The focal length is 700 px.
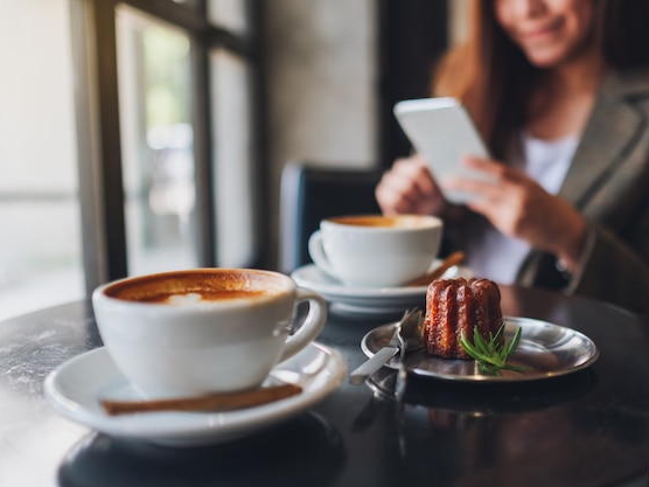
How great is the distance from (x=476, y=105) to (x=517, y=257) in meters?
0.34

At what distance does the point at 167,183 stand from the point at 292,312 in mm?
1634

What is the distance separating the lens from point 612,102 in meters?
1.31

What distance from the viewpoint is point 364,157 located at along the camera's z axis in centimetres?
249

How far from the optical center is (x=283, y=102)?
2.49 meters

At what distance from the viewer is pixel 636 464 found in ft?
1.22

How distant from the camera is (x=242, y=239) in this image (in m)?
2.46

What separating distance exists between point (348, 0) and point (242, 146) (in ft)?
2.03

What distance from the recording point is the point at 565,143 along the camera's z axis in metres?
1.45

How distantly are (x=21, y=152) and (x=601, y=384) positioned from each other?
3.96 feet

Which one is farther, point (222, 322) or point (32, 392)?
point (32, 392)

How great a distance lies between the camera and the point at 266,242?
2.56 m

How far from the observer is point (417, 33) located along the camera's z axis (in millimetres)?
2603

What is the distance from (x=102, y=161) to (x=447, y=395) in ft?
3.26

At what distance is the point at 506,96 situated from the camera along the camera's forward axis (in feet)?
4.97

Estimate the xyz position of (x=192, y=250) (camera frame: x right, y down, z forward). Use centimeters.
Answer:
(-39, 2, 207)

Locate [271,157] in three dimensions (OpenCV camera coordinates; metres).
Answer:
(-0.19, -0.31, 2.52)

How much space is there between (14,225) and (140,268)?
0.40 metres

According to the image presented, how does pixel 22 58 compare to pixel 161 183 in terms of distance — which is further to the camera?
pixel 161 183

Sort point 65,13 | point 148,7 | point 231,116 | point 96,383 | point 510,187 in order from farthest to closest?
point 231,116, point 148,7, point 65,13, point 510,187, point 96,383

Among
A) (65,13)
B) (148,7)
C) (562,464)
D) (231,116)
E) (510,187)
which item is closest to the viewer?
(562,464)

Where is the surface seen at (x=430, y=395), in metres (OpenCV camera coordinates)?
(0.07, 0.11, 0.49)
